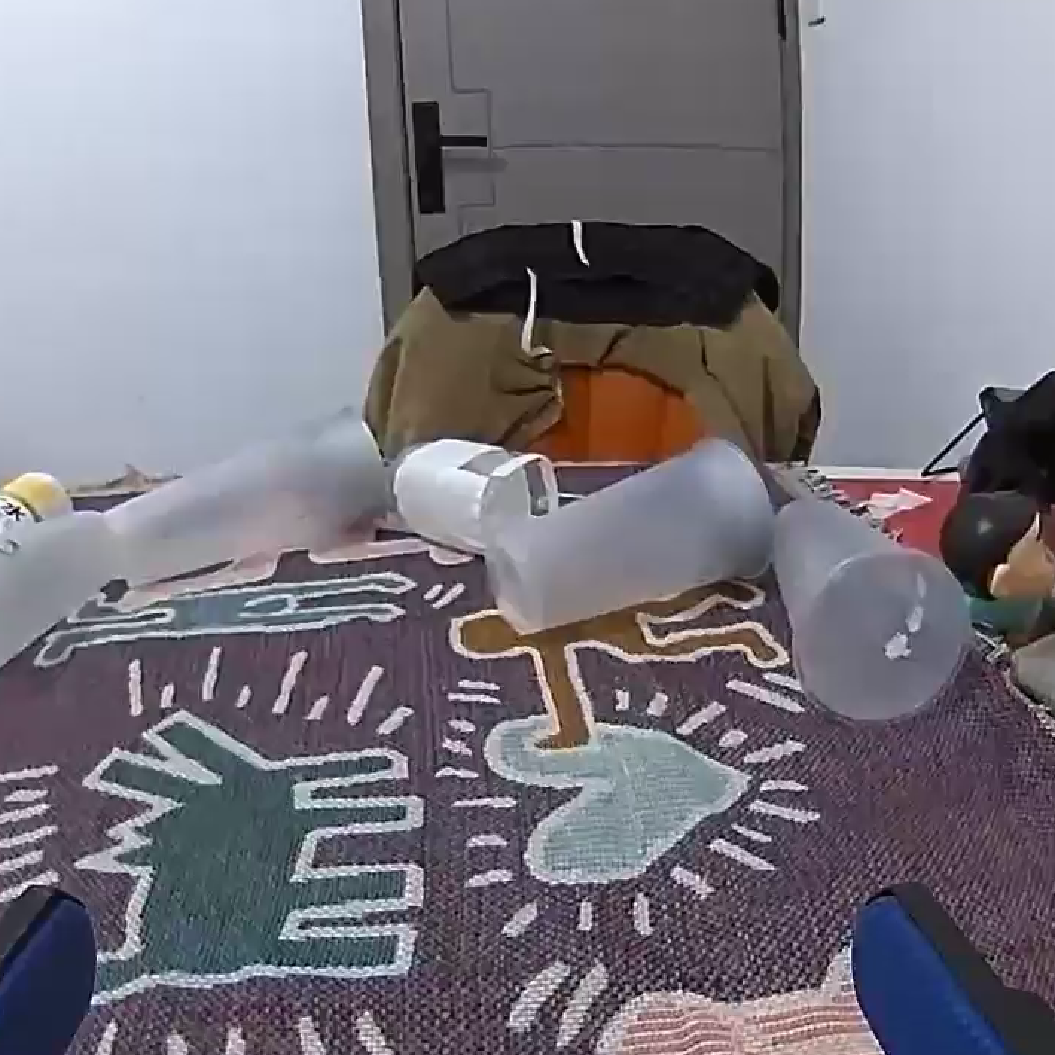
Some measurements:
Width of the frosted tumbler seen at [295, 493] please. Report lengths in mm. Format: JSON Answer: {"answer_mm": 72}
gripper aperture needed for the frosted plastic cup seen at [676, 527] in mm? Format: JSON Answer: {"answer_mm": 67}
What's the end-to-end length of the frosted plastic cup seen at [676, 527] in mm? Format: JSON Answer: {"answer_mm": 163}
Please estimate the real-world length of the frosted tumbler seen at [295, 493], taking its longest visible dimension. Report lengths in mm. Format: JSON Answer: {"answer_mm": 188}
which one is more distant the plastic bottle seen at [14, 560] or the frosted tumbler seen at [295, 493]
Format: JSON Answer: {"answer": "frosted tumbler"}
